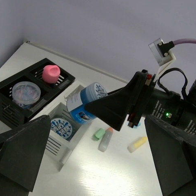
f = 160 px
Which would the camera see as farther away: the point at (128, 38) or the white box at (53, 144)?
It would be the point at (128, 38).

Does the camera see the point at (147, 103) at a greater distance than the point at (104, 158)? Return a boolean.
false

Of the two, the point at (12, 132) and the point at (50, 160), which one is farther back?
The point at (50, 160) is farther.

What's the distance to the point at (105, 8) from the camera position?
Around 60.3 centimeters.

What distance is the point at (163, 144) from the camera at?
I'd estimate 10.3 centimeters.

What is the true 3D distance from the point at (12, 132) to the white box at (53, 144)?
They're about 26.3 centimeters apart.

